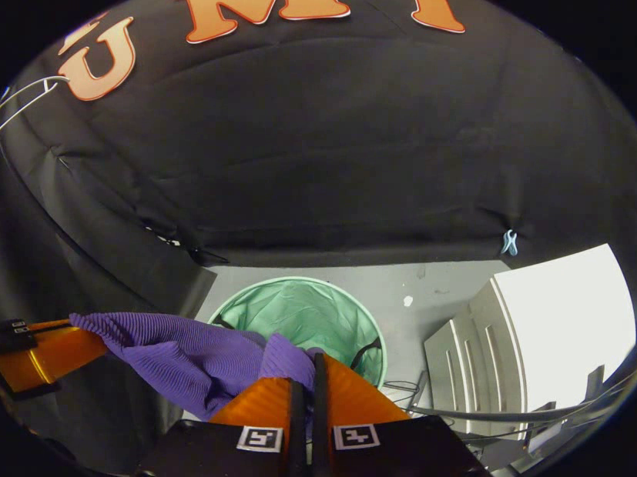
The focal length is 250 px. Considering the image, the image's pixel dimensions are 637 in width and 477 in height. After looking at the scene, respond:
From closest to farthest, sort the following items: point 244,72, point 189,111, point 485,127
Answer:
1. point 244,72
2. point 189,111
3. point 485,127

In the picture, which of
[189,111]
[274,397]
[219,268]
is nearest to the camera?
[274,397]

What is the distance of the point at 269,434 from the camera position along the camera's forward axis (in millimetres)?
58

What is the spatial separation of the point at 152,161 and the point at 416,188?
0.863 m

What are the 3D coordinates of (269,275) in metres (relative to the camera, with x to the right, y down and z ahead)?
(-0.229, 0.192, 1.125)

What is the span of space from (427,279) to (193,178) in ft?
3.628

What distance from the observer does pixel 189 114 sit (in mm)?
503

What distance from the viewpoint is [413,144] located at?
0.647 metres

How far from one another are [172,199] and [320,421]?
88.3cm

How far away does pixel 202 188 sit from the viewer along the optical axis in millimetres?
726

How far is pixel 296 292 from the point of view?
1.690 ft

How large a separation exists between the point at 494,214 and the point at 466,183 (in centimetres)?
28.1

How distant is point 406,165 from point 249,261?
80.2 centimetres

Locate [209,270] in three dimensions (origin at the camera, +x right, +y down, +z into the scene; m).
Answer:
(-0.511, 0.164, 1.070)

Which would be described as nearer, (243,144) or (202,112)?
(202,112)

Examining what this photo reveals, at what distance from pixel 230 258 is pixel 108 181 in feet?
2.177

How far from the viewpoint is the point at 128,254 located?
70.9 cm

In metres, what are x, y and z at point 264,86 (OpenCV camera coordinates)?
(-0.120, -0.418, 0.480)

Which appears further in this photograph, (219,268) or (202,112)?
(219,268)

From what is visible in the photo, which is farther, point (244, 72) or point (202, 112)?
point (202, 112)

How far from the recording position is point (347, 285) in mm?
1162

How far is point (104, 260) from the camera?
0.616 m

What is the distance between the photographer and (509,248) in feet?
3.245
